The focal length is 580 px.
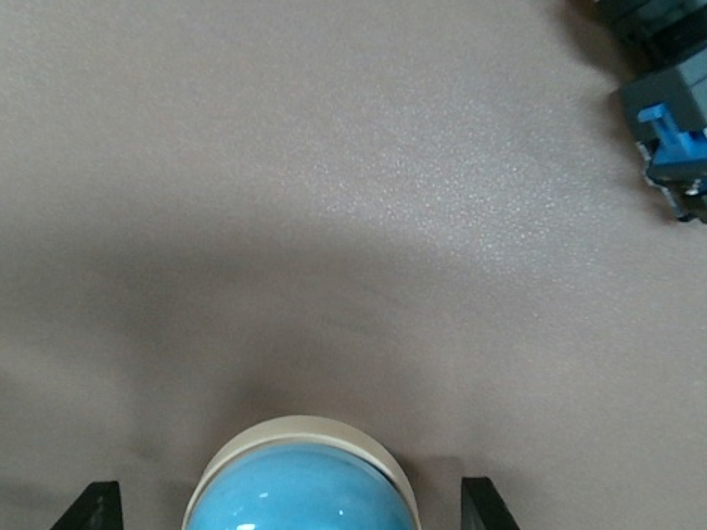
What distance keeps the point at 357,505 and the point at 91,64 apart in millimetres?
127

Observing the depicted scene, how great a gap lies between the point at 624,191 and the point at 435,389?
0.071 meters

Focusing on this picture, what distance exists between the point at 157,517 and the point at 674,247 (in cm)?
15.7

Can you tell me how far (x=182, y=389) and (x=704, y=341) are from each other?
0.140 m

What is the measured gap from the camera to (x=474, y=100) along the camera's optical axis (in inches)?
5.88

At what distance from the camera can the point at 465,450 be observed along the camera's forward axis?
6.11 inches

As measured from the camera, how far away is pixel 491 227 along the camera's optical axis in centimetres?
15.2

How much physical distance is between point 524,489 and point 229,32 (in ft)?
0.471

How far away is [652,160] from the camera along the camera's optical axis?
0.148 metres

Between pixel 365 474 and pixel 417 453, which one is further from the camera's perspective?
pixel 417 453

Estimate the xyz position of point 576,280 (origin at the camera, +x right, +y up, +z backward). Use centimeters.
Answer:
(5.9, -0.4, -15.3)

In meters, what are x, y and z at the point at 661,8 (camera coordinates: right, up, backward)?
(0.066, 0.055, -0.127)

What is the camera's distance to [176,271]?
0.151 metres

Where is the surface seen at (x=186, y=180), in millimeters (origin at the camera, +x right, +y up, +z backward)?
(-43, 22, -149)

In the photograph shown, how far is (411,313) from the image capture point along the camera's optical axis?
0.153m

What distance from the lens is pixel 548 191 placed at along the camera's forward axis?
15.2cm

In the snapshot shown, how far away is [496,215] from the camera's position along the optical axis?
15.2cm

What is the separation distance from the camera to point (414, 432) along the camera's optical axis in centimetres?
15.5
